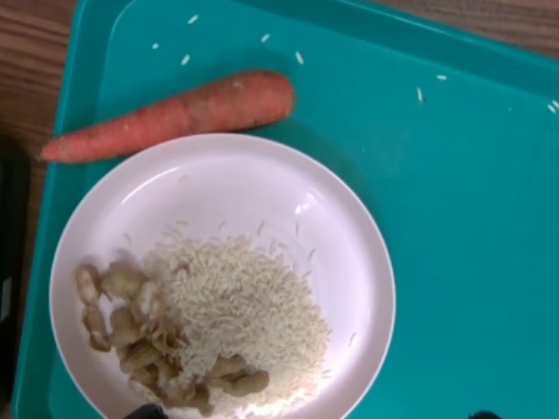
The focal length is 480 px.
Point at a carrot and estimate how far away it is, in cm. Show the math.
Pixel: (247, 101)
Endpoints: (42, 151), (291, 88)
Size in pixels = √((291 - 42)² + (151 - 88)²) = 257 px
Actual size ≈ 12.5 cm
Depth = focal length · actual size / size in pixels = 480 · 12.5 / 257 = 23.3 cm
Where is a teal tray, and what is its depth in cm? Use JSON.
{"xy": [543, 208], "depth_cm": 28.9}
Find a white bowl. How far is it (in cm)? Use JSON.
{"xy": [204, 179], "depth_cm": 25.9}
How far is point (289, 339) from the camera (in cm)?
27.4
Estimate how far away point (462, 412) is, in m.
0.309
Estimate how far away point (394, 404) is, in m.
0.304
